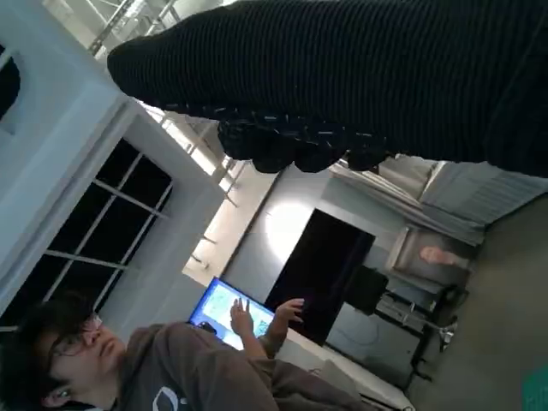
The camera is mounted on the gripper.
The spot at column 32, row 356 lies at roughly 59.2 cm from the camera.
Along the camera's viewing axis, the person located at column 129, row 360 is 65.5 cm out.
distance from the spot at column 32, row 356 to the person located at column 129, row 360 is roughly 15.9 cm
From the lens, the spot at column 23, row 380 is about 57.7 cm away.
